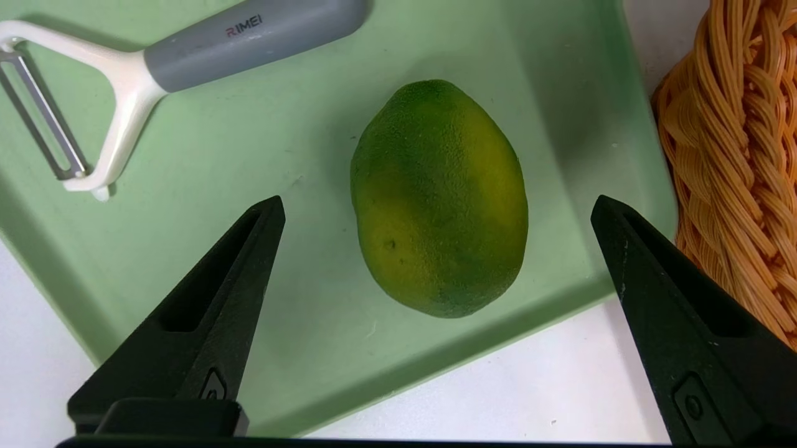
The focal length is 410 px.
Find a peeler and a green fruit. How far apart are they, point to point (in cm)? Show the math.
Peeler: pixel (155, 68), depth ≈ 15.0 cm
Green fruit: pixel (439, 199), depth ≈ 12.3 cm
Gap in the image plane ≈ 11.6 cm
Depth gap = 15.0 - 12.3 = 2.7 cm
Straight-line distance = sqrt(gap in the image plane^2 + depth gap^2) = sqrt(11.6^2 + 2.7^2) = 11.9 cm
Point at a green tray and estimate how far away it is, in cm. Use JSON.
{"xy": [309, 274], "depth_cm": 18.9}
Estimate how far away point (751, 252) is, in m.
0.113
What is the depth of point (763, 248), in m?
0.113
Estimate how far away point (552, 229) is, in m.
0.198
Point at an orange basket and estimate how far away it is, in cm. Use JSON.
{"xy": [728, 155], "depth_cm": 11.0}
